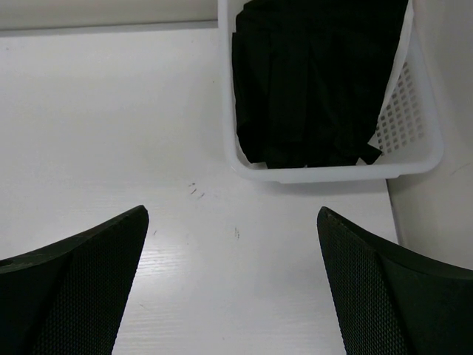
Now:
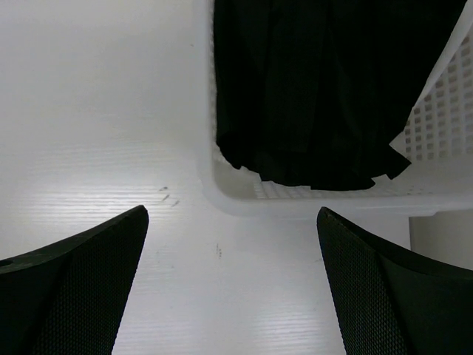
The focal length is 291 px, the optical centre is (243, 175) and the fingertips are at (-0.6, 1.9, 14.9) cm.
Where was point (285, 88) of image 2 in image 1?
[284, 99]
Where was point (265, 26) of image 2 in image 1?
[267, 61]
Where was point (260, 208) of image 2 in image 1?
[271, 173]
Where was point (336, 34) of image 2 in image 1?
[317, 63]
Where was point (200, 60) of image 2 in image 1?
[224, 80]
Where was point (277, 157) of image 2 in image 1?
[281, 148]
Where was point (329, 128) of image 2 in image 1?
[317, 122]
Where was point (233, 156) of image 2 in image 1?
[248, 149]
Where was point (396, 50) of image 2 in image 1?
[360, 74]
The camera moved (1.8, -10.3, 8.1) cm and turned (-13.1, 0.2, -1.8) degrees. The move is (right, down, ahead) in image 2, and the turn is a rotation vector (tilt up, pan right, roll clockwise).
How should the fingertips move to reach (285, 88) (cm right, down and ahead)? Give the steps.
Match in image 1: (284, 99)
Lens distortion: small
Corrected for the turn = (284, 99) rotated by (13.1, -0.2, 1.8) degrees = (290, 24)
Shift in y = 24 - 88 = -64 px
Pixels from centre = 24 - 175 = -151 px
Depth = (focal length * move down - pixels from centre * move ahead) / shift = (291 * (-10.3) - (-151) * 8.1) / (-64) = (-2997.3 - (-1223.1)) / (-64) = -1774.2 / (-64) = 27.7 cm
Right of the camera = (x - centre x) * depth / focal length = (285 - 243) * 27.7 / 291 = 4.0 cm
Down from the camera = (y - centre y) * depth / focal length = (88 - 175) * 27.7 / 291 = -8.3 cm
Offset = (right, down, depth) - fingertips = (4.0, -8.3, 27.7) - (-0.6, 1.9, 14.9) = (4.6, -10.2, 12.8) cm
Between the fingers? no
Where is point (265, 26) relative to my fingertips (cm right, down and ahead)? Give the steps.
Match in image 1: (267, 61)
Lens distortion: small
Corrected for the turn = (267, 61) rotated by (13.1, -0.2, 1.8) degrees = (274, -24)
Shift in y = -24 - 26 = -50 px
Pixels from centre = -24 - 175 = -199 px
Depth = (focal length * move down - pixels from centre * move ahead) / shift = (291 * (-10.3) - (-199) * 8.1) / (-50) = (-2997.3 - (-1611.9)) / (-50) = -1385.4 / (-50) = 27.7 cm
Right of the camera = (x - centre x) * depth / focal length = (265 - 243) * 27.7 / 291 = 2.1 cm
Down from the camera = (y - centre y) * depth / focal length = (26 - 175) * 27.7 / 291 = -14.2 cm
Offset = (right, down, depth) - fingertips = (2.1, -14.2, 27.7) - (-0.6, 1.9, 14.9) = (2.7, -16.1, 12.8) cm
Between the fingers? no
